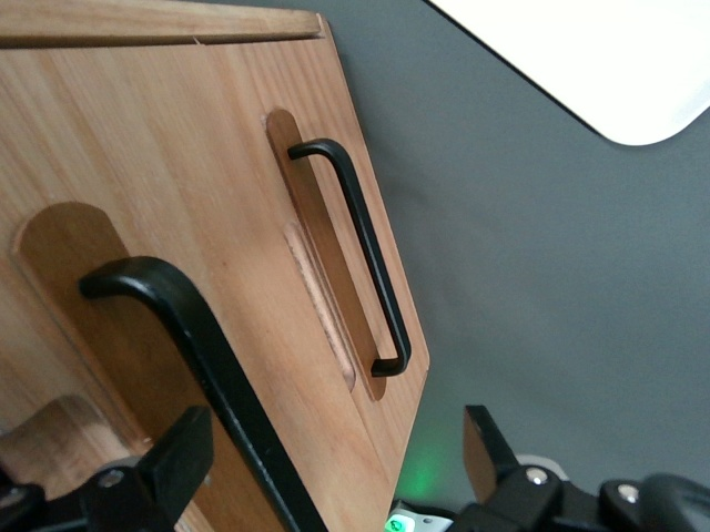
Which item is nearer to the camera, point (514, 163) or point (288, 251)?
point (288, 251)

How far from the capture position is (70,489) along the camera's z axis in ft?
0.390

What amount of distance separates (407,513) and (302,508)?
50.8 centimetres

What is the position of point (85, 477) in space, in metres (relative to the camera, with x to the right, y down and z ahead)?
(-0.079, 0.061, 0.122)

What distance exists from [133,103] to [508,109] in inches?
10.09

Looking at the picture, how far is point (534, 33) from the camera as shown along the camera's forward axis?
28.3cm

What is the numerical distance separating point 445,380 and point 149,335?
37.3cm

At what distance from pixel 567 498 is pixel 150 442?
0.400 feet

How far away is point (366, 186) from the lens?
13.74 inches

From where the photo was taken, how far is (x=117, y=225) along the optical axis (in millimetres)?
139

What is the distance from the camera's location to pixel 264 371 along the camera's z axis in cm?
20.0

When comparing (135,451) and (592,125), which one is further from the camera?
(592,125)

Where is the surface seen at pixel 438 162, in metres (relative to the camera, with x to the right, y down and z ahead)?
(0.064, -0.085, 0.350)

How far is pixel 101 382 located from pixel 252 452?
0.164 feet

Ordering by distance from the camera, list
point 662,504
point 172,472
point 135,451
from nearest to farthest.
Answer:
point 662,504 → point 172,472 → point 135,451

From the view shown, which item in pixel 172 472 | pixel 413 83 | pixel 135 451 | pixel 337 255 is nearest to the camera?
pixel 172 472

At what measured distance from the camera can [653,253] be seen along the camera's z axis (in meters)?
0.329

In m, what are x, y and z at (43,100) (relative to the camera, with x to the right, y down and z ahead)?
(-0.093, -0.049, 0.124)

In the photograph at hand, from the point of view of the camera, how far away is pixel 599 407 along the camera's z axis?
41.2cm

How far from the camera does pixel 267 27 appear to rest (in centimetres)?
24.8

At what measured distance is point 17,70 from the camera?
0.119 m

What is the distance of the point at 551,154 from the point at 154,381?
30.3 cm

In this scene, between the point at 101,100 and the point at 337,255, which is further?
the point at 337,255
